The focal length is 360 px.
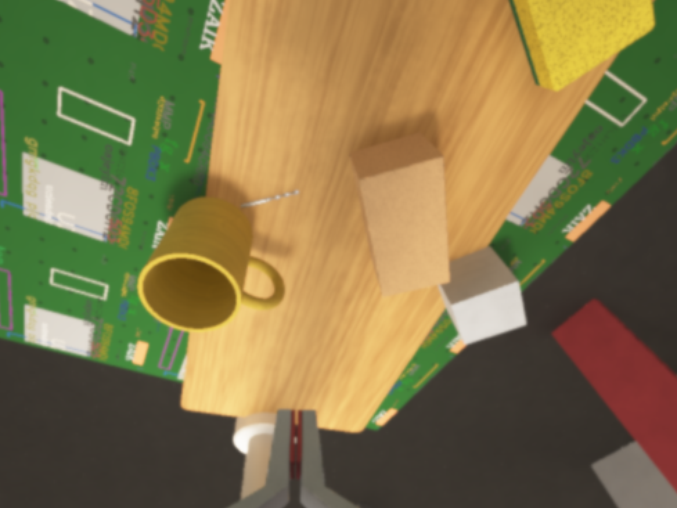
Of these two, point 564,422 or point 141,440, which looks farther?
point 564,422

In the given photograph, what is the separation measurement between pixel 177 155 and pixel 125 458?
7.658 ft

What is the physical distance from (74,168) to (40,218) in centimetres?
6.5

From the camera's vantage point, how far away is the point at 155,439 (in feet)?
5.93

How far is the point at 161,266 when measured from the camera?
0.28 m

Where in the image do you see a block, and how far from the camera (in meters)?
(482, 296), 0.324 meters

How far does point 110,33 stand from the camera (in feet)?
0.80

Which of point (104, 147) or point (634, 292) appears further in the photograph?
point (634, 292)

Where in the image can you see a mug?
(198, 283)

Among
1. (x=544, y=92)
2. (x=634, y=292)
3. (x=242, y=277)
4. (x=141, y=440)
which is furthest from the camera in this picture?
(x=141, y=440)

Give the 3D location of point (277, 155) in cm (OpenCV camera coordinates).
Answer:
(-5.1, -7.9, 29.7)

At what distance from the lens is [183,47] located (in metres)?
0.25

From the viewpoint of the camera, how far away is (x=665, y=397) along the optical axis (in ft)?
3.88

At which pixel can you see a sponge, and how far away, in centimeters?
[576,8], 24.4 centimeters

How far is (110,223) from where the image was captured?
31.3 centimetres

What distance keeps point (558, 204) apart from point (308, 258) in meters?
0.23

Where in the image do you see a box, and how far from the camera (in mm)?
[404,212], 270 mm

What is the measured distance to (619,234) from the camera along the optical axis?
135.3 centimetres

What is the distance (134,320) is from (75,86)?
0.23 metres

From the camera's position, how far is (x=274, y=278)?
1.030 feet

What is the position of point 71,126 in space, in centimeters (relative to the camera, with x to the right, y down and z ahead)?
(-20.7, -9.7, 26.8)
